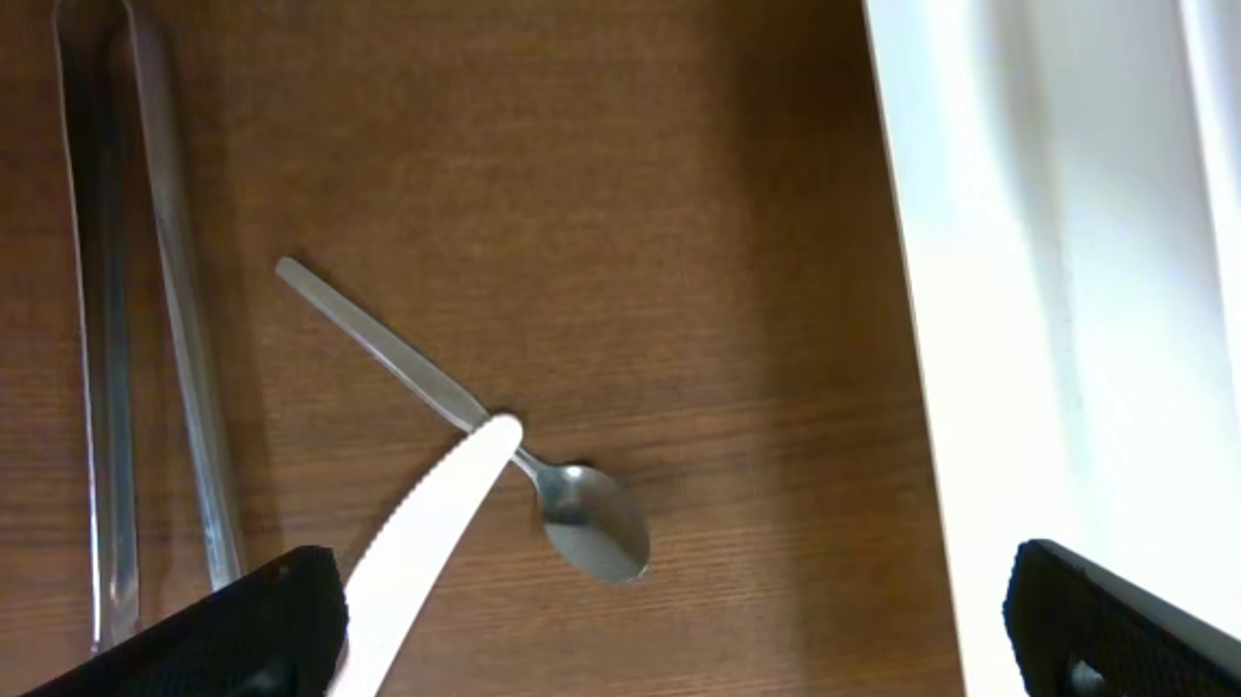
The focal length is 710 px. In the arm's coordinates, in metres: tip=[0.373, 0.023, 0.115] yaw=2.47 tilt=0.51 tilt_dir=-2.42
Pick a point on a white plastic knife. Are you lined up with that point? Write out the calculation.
White plastic knife: at (397, 572)
Going straight down, the gripper lands at: (637, 460)
Gap right in the picture ≈ -0.072 m
Gap up in the picture ≈ -0.033 m
Picture right, in the arm's axes = (cos(yaw), sin(yaw)) = (cos(2.47), sin(2.47)) = (-0.783, 0.622)
Picture up, in the arm's axes = (-sin(yaw), cos(yaw)) = (-0.622, -0.783)
Move = gap right × picture right + gap up × picture up = -0.072 × (-0.783, 0.622) + (-0.033) × (-0.622, -0.783) = (0.077, -0.019) m
New position = tip + move = (0.373, 0.023) + (0.077, -0.019) = (0.450, 0.004) m
Length of the move = √(0.077² + (-0.019)²) = 0.079 m
Lined up (within 0.02 m)? 0.079 ≥ 0.02, so no
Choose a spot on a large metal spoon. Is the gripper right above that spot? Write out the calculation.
Large metal spoon: at (594, 518)
Going straight down, the gripper lands at: (637, 460)
Gap right in the picture ≈ -0.013 m
Gap up in the picture ≈ -0.017 m
Picture right, in the arm's axes = (cos(yaw), sin(yaw)) = (cos(2.47), sin(2.47)) = (-0.783, 0.622)
Picture up, in the arm's axes = (-sin(yaw), cos(yaw)) = (-0.622, -0.783)
Move = gap right × picture right + gap up × picture up = -0.013 × (-0.783, 0.622) + (-0.017) × (-0.622, -0.783) = (0.021, 0.005) m
New position = tip + move = (0.373, 0.023) + (0.021, 0.005) = (0.394, 0.028) m
Length of the move = √(0.021² + 0.005²) = 0.022 m
Lined up (within 0.02 m)? 0.022 ≥ 0.02, so no
